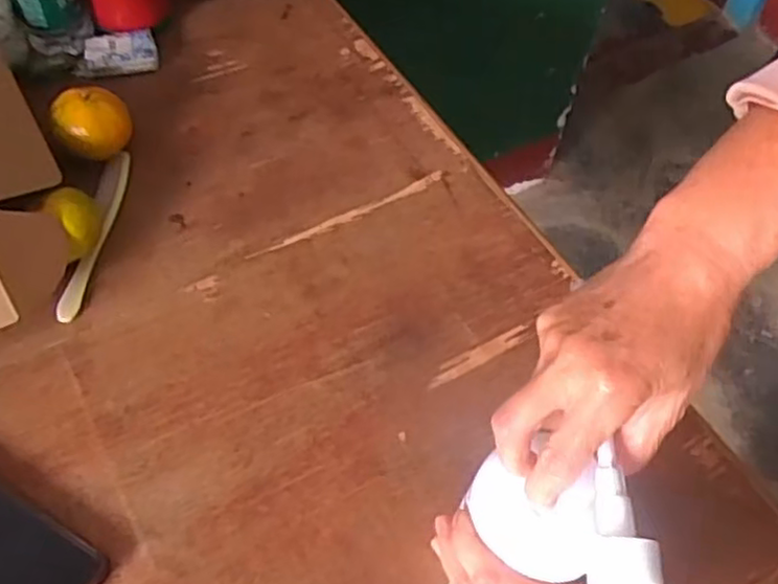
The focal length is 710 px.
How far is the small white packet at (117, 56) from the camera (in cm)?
70.6
